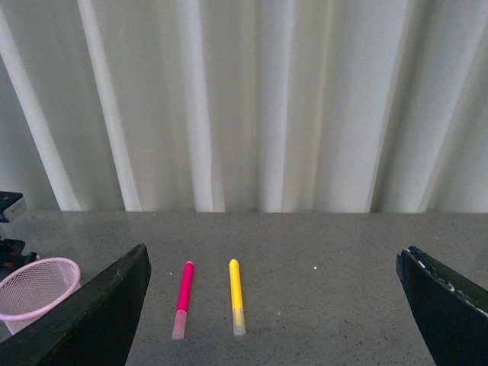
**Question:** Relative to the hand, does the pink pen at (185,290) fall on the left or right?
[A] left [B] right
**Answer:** A

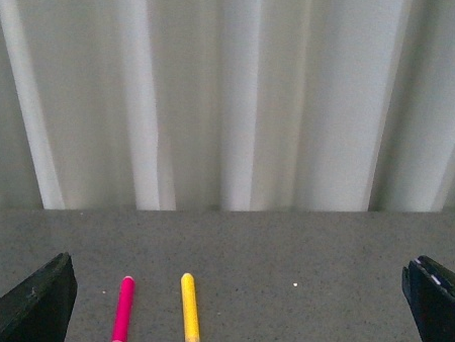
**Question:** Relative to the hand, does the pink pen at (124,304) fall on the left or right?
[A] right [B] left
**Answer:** B

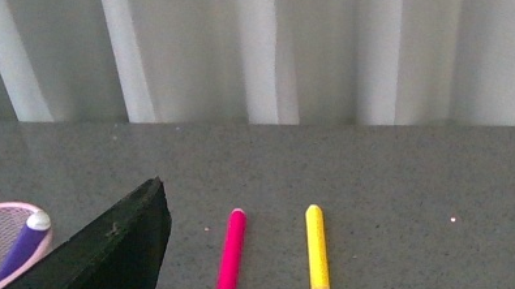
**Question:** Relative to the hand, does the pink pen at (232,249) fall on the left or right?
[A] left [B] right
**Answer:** A

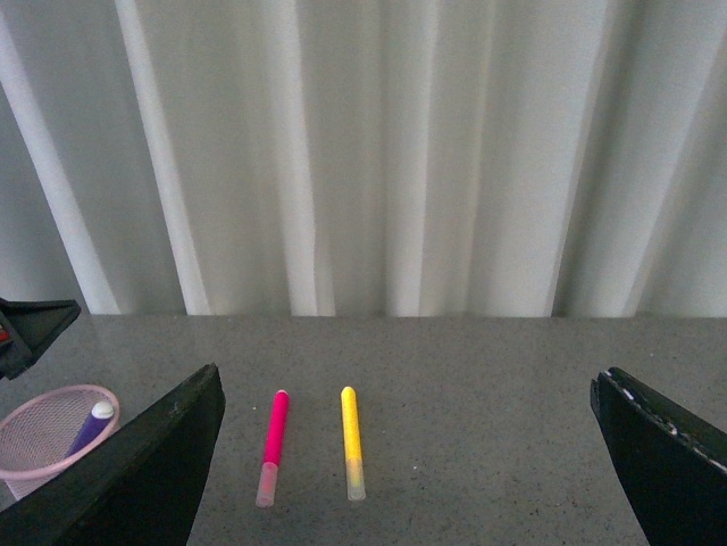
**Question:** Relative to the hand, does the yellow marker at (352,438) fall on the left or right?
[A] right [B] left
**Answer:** B

